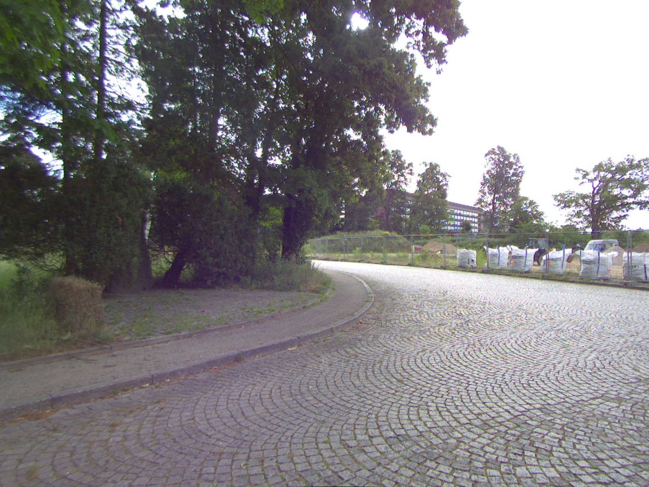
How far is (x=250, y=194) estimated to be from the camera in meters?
19.5

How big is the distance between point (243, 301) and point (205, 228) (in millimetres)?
3503

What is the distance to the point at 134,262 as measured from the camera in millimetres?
10476

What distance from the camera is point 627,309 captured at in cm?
875

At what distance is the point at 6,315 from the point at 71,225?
122 inches

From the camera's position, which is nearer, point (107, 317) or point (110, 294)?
point (107, 317)

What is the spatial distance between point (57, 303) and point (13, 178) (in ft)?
12.4

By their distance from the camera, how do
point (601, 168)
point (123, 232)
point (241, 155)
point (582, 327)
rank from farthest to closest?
point (601, 168)
point (241, 155)
point (123, 232)
point (582, 327)

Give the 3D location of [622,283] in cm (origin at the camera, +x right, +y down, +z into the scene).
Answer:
(1136, 146, 1477)

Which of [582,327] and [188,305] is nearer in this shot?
[582,327]

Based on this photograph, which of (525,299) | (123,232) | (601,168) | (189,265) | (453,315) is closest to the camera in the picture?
(453,315)

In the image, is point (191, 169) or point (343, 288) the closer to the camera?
point (343, 288)

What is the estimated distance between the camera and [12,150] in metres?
10.0

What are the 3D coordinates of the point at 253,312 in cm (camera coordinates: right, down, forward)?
(-144, 135, 815)

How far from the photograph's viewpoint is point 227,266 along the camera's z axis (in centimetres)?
1297

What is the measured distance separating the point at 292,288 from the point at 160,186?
183 inches

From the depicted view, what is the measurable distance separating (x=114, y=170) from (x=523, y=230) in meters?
74.5

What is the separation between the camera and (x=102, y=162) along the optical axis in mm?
9043

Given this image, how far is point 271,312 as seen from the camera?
8.31 meters

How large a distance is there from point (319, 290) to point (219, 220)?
3.62 meters

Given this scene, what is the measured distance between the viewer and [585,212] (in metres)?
75.0

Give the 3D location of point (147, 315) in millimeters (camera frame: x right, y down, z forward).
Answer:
(-3231, 1259, 7412)

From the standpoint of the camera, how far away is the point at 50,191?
9.19m
